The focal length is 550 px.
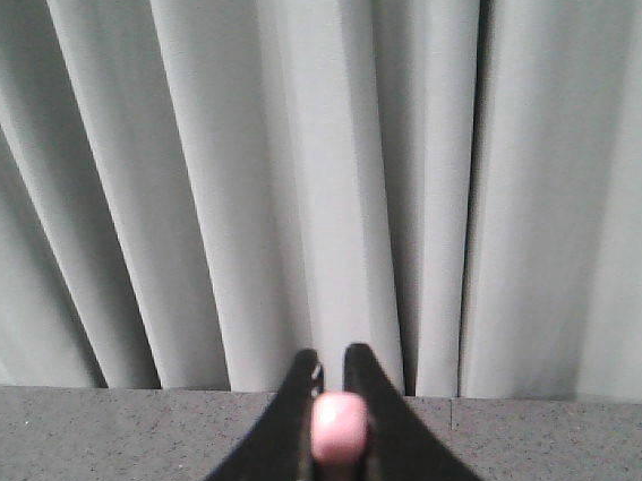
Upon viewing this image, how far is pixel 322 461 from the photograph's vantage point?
83mm

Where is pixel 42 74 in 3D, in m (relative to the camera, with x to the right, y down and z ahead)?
(-0.241, -0.144, 0.491)

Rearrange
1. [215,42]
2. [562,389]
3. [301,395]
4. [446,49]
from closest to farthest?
[301,395] < [446,49] < [215,42] < [562,389]

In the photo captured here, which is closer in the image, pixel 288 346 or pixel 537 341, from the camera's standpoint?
pixel 537 341

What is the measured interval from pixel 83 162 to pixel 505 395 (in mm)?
467

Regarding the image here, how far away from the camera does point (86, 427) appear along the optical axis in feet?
1.928

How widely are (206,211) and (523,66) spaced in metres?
0.286

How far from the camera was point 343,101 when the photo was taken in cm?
42.8

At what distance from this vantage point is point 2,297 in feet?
1.942

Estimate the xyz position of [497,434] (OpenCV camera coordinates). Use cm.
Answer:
(15.9, 17.4, 49.8)

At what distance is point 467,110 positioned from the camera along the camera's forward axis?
0.424 metres

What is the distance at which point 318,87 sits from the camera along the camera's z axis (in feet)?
1.423

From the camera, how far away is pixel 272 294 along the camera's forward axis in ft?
1.839

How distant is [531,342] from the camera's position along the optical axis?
524 millimetres

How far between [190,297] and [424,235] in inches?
10.03

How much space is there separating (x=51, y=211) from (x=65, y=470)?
0.244 meters

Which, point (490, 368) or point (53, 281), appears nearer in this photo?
point (490, 368)

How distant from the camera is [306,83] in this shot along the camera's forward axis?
1.436 ft

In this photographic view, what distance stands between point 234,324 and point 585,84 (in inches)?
14.92

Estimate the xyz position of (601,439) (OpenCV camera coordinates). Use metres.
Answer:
(0.243, 0.172, 0.477)

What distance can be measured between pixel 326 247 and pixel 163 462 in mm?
252

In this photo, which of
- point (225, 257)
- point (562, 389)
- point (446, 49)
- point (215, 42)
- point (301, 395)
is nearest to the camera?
point (301, 395)

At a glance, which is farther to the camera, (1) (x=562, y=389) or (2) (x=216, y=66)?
(1) (x=562, y=389)
